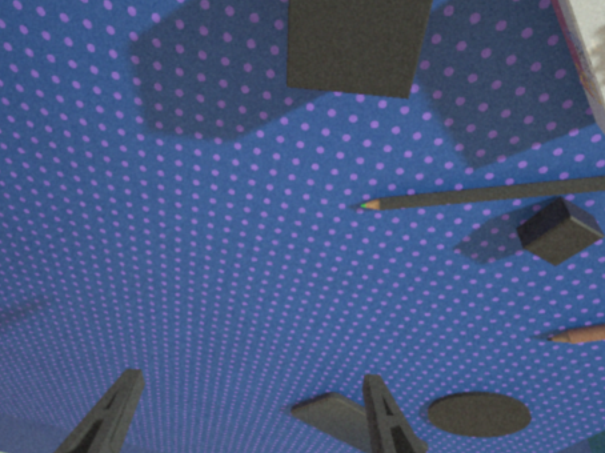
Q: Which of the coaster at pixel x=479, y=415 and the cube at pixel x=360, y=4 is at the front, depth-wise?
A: the cube
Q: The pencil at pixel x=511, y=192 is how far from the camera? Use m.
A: roughly 0.202 m
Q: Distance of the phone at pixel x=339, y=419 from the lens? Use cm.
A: roughly 40.1 cm
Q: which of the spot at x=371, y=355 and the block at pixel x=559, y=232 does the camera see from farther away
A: the spot at x=371, y=355
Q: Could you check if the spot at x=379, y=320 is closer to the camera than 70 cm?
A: yes
